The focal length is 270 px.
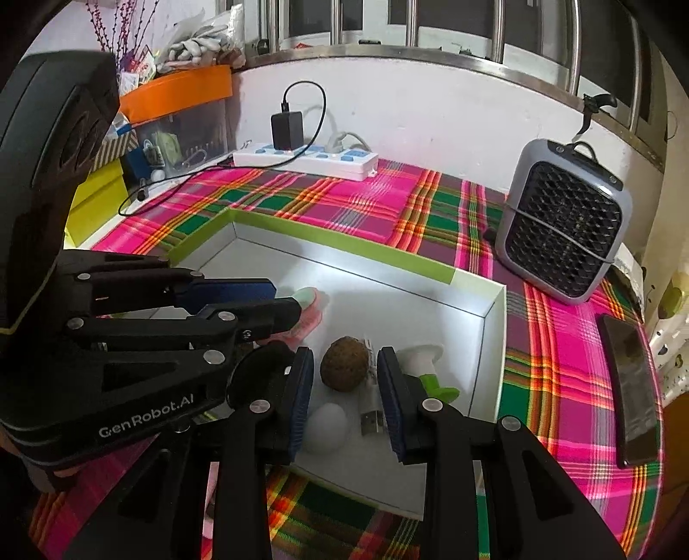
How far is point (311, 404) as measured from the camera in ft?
0.442

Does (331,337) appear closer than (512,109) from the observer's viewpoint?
Yes

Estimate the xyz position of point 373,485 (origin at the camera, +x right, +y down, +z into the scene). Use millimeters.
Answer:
(15, 97, 104)

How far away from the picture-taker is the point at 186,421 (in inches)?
2.51

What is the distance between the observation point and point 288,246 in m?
0.217

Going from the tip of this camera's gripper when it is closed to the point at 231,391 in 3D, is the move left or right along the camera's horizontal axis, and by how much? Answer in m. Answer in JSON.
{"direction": "left", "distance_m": 0.052}

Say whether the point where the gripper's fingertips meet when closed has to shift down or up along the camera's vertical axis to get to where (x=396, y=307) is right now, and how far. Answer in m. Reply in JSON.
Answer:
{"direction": "up", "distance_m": 0.023}

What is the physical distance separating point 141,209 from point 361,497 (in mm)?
457

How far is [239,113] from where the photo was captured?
0.463 meters

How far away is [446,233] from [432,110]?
0.243 meters

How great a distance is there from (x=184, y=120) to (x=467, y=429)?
0.576 m

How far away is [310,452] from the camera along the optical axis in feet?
0.380

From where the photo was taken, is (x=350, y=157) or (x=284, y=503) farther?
(x=350, y=157)

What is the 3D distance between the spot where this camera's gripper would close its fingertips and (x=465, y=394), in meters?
0.076

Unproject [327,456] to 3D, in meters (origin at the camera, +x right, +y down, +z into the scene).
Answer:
(-0.008, 0.085, 0.115)

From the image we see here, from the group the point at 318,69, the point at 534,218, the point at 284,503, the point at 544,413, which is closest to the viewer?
the point at 284,503

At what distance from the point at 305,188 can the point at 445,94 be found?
270mm

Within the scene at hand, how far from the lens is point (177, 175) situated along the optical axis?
0.409 metres

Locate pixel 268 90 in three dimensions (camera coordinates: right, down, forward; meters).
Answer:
(-0.151, -0.400, 0.407)

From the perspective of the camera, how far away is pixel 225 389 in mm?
76

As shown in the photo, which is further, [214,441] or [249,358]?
[249,358]

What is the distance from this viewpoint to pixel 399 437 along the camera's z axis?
6.9cm

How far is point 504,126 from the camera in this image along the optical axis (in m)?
0.298

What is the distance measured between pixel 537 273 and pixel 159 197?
52.1 centimetres

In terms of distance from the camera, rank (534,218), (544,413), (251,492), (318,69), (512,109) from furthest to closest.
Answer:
(318,69)
(512,109)
(534,218)
(544,413)
(251,492)

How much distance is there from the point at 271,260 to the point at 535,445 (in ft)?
0.705

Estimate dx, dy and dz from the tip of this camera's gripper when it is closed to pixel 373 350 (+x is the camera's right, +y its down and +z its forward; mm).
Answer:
(17, 1, 30)
